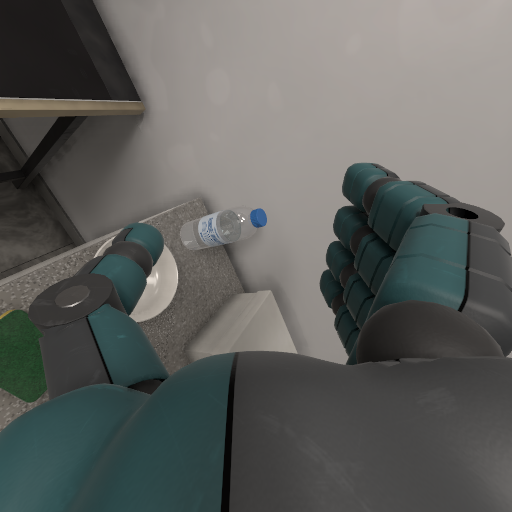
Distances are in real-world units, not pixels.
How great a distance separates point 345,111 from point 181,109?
336 mm

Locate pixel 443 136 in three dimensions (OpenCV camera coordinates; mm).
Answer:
(266, -170, 336)

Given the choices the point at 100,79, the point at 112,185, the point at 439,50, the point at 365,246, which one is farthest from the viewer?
the point at 112,185

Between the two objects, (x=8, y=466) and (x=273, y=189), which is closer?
(x=8, y=466)

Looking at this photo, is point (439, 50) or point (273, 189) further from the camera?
point (273, 189)

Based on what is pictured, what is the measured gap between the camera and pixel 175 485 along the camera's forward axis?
2.2cm

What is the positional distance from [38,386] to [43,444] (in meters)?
0.35

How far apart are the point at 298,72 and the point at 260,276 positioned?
0.43m

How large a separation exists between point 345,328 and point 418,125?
349 mm

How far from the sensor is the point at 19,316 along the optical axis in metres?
0.27

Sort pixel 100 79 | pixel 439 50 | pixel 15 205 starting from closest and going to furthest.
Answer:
pixel 439 50 → pixel 100 79 → pixel 15 205

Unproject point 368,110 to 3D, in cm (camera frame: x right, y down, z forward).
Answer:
(17.1, -22.2, 36.0)

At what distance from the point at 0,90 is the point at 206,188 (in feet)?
1.14

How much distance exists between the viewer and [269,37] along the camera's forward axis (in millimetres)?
374

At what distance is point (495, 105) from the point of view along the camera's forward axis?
300 millimetres

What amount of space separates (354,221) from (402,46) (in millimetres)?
333

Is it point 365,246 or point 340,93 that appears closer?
point 365,246

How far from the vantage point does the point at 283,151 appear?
44.8cm

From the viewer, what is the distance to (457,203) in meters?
0.09

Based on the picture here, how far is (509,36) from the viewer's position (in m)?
0.27

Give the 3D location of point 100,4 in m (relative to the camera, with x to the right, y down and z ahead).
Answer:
(-0.312, -0.504, 0.474)

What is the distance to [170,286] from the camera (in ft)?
1.39

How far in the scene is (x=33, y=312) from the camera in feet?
0.32
